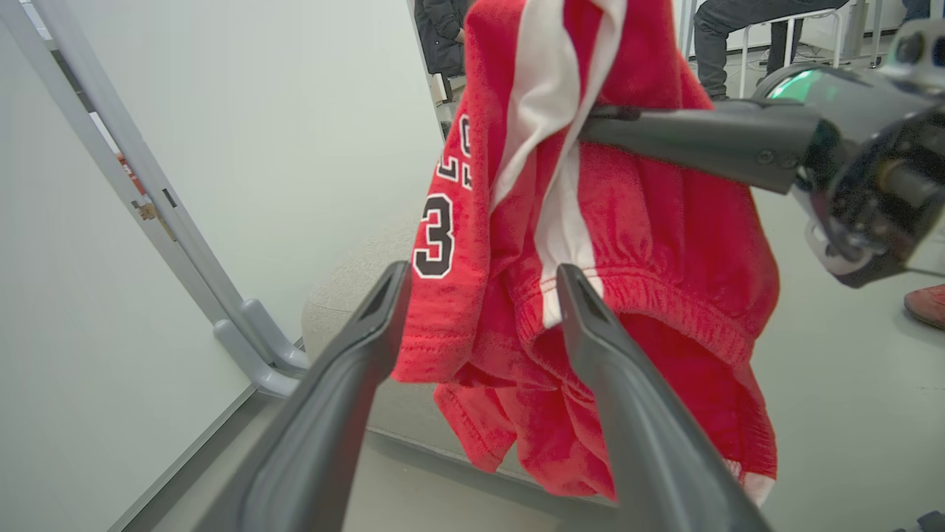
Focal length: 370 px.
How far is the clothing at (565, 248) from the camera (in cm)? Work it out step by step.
Real span ≈ 12.2 cm
Edges: (415, 247), (769, 250)
Span in the image = √((769 − 415)² + (250 − 247)²) = 354 px
Distance from the camera = focal length × real span / span in the image = 370 × 12.2 / 354 = 12.8 cm
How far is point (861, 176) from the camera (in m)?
0.09
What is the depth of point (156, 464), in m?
0.60
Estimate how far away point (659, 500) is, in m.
0.05
